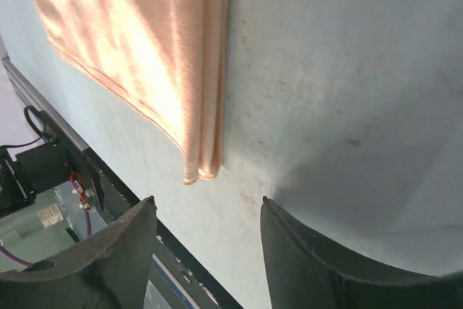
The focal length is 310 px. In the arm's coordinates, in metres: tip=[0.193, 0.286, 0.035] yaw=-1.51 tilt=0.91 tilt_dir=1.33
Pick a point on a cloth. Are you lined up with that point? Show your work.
Cloth: pixel (143, 40)
Where the gripper would land if it went straight down: (245, 182)
Gap right in the image ≈ -0.083 m
Gap up in the image ≈ 0.053 m
Image right, in the arm's axes = (cos(yaw), sin(yaw)) = (cos(-1.51), sin(-1.51)) = (0.061, -0.998)
Image up, in the arm's axes = (-sin(yaw), cos(yaw)) = (0.998, 0.061)
Move = gap right · image right + gap up · image up = -0.083 · (0.061, -0.998) + 0.053 · (0.998, 0.061) = (0.048, 0.086) m
New position = tip + move = (0.193, 0.286) + (0.048, 0.086) = (0.241, 0.372) m
Distance to move = √(0.048² + 0.086²) = 0.098 m
Lined up (within 0.02 m)? 0.098 ≥ 0.02, so no
